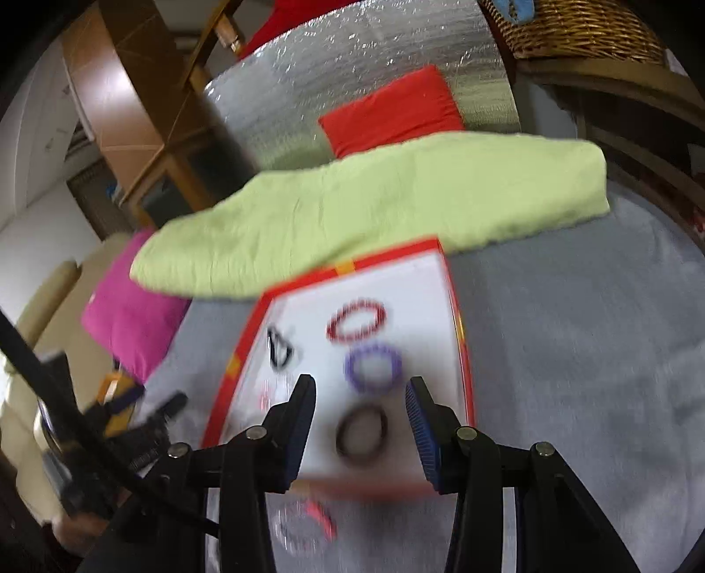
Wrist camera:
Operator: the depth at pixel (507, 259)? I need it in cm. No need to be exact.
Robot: 28 cm
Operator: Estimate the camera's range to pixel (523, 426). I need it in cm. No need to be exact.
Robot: 16 cm
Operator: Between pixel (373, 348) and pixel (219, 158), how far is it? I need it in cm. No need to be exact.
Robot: 100 cm
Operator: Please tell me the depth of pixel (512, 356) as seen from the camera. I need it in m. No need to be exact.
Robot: 0.20 m
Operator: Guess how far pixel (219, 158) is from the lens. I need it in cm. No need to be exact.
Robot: 82 cm
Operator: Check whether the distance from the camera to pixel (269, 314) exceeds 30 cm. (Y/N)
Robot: Y
